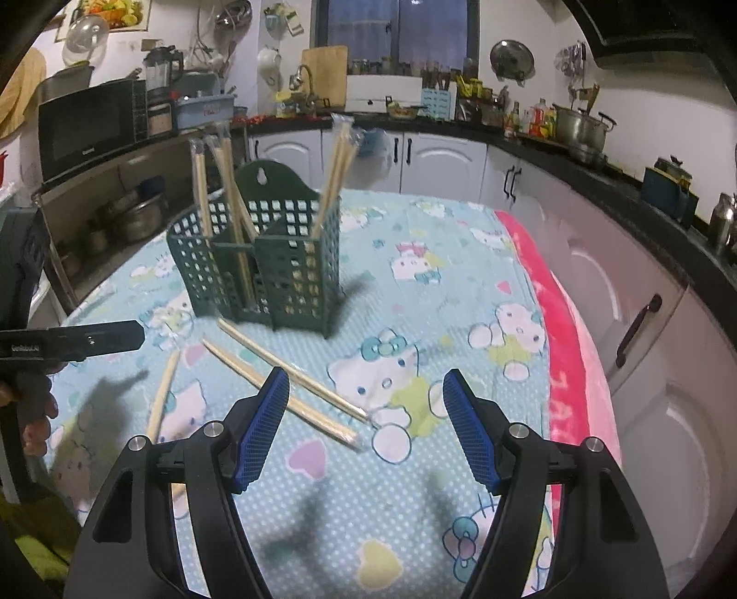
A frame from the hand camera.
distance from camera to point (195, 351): 256 mm
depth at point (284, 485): 163 mm
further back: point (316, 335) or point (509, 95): point (509, 95)
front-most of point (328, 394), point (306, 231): point (328, 394)
